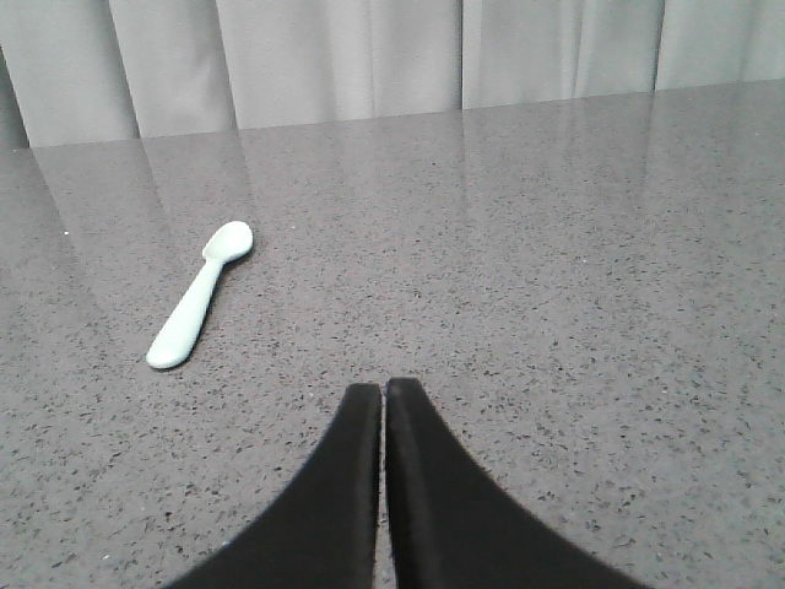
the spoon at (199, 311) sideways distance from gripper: 9.7 cm to the left
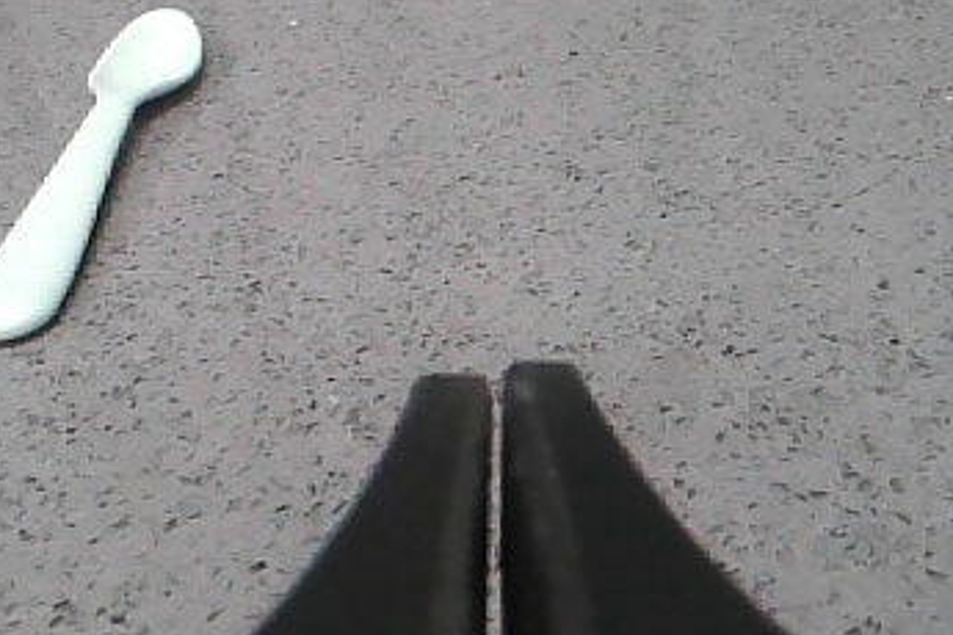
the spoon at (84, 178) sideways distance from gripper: 10.0 cm to the left
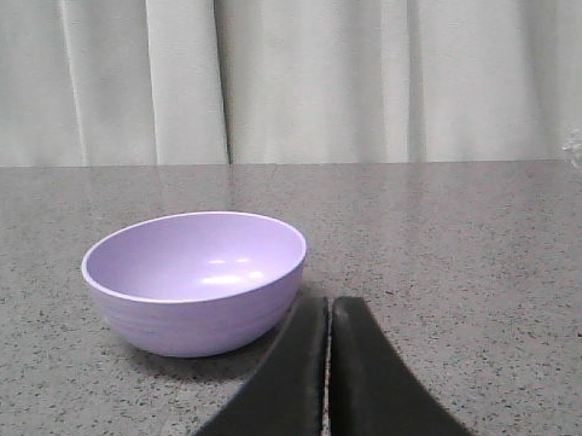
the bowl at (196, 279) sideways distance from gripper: 9.0 cm to the left
